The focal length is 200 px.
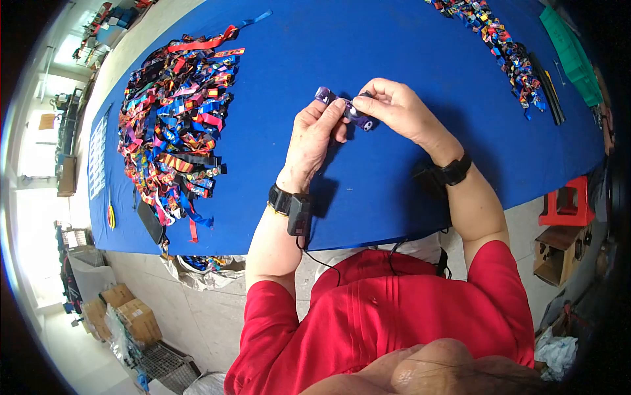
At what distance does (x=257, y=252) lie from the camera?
1.113 feet

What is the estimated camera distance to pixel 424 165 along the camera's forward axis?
1.088 feet

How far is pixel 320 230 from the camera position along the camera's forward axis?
379 mm

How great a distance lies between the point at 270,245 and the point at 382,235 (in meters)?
0.208

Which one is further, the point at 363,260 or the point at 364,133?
the point at 363,260

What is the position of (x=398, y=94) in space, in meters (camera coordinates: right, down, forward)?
(0.117, -0.135, 0.236)

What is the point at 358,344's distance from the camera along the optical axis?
0.186 m

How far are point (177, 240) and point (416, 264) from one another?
62.5cm

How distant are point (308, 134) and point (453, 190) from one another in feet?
0.799

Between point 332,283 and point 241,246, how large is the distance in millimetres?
222

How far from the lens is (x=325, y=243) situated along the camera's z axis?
377 millimetres

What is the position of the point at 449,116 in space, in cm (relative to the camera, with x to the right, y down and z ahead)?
(26.1, -14.5, 30.3)

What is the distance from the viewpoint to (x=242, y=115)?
0.411m

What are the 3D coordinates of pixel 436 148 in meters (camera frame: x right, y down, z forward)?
(0.169, -0.060, 0.237)

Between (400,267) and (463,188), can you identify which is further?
(400,267)

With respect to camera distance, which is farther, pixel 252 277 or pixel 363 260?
pixel 363 260

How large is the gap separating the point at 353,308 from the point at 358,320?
2.1cm

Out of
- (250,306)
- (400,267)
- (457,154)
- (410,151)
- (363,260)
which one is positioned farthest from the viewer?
(363,260)

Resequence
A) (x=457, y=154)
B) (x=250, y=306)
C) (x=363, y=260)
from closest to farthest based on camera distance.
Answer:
(x=457, y=154) < (x=250, y=306) < (x=363, y=260)

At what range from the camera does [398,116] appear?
0.760ft

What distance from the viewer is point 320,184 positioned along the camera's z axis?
372mm

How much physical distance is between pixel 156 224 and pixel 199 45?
1.839 feet

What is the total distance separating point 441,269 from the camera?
37.0 centimetres
